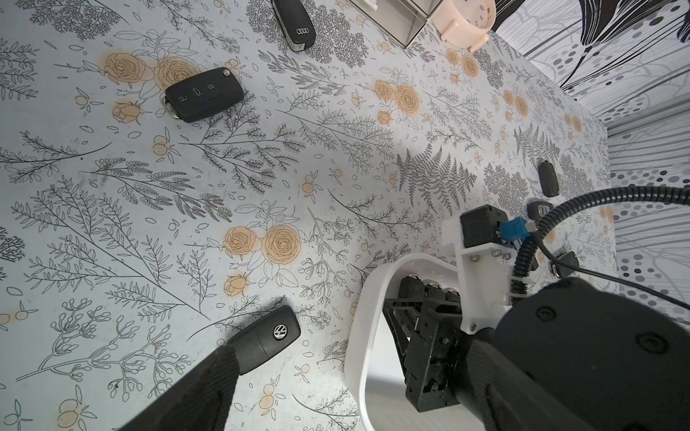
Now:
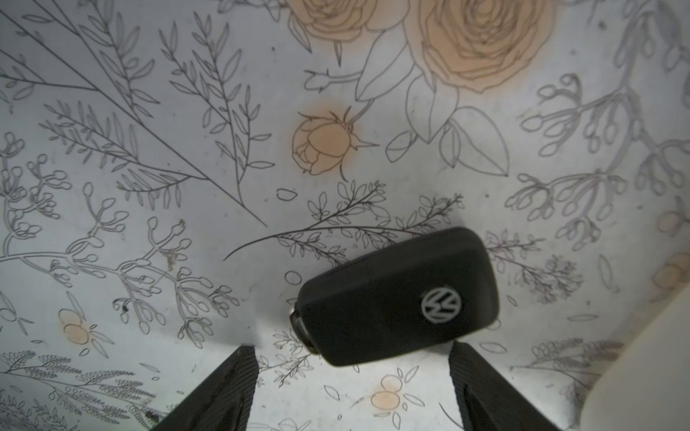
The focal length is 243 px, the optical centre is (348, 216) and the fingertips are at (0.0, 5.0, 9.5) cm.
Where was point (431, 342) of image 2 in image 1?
[279, 349]
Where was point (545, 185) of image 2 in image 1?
[310, 287]
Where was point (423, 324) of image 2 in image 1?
[275, 341]
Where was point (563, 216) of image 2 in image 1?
[318, 296]
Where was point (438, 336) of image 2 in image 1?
[281, 345]
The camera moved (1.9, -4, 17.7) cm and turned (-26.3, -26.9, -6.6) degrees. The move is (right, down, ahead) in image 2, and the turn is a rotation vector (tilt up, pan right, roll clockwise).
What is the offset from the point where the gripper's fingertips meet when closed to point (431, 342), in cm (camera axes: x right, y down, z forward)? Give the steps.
Same point in image 1: (279, 349)
Lens distortion: small, but non-square pixels can throw off triangulation
Estimated depth ≈ 8.0 cm
Right of the camera ≈ 2.7 cm
Down from the camera ≈ 3.9 cm
From the fingertips = (right, down, depth) - fingertips = (2.7, 3.9, 8.0) - (0.0, 5.0, 9.5) = (2.7, -1.1, -1.5) cm
Would the fingertips close on that exact spot? maybe
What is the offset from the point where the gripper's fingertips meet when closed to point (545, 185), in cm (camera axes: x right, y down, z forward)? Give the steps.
Same point in image 1: (310, 287)
Lens distortion: small
Without the rotation = (310, 287) rotated by (26.3, 26.9, 6.6) degrees = (427, 174)
Disparity in x = 427 - 545 = -118 px
Pixels from centre = 427 - 348 = 79 px
Depth = (focal length × move right - pixels from centre × move ahead) / disparity = (243 × 1.9 - 79 × 17.7) / (-118) = (461.7 - 1398.3) / (-118) = -936.6 / (-118) = 7.9 cm
Right of the camera = (x - centre x) × depth / focal length = (545 - 348) × 7.9 / 243 = 6.4 cm
Down from the camera = (y - centre y) × depth / focal length = (185 - 216) × 7.9 / 243 = -1.0 cm
From the fingertips = (right, down, depth) - fingertips = (6.4, -1.0, 7.9) - (0.0, 5.0, 9.5) = (6.4, -6.0, -1.6) cm
Would the fingertips close on that exact spot? no
